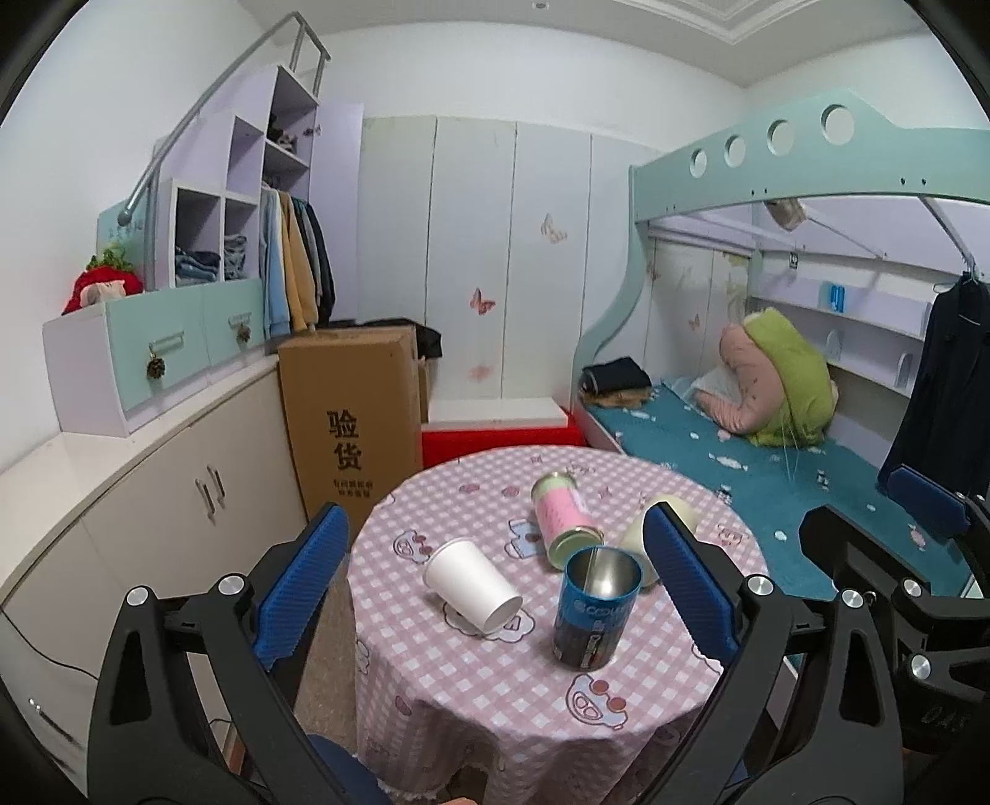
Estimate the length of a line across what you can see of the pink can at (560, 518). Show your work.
Physical span ~ 6.0 cm
Edge pixels: (539, 531), (583, 505)
Span in the image = sqrt((583 - 539)**2 + (531 - 505)**2) = 51 px
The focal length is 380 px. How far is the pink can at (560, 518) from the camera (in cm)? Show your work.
Distance from the camera = focal length * physical span / span in the image = 380 * 6.0 / 51 = 44.7 cm
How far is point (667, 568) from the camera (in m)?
0.090
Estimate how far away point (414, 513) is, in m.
0.521
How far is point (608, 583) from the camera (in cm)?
26.7
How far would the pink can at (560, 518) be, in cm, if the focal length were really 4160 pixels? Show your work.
Distance from the camera = focal length * physical span / span in the image = 4160 * 6.0 / 51 = 489.4 cm
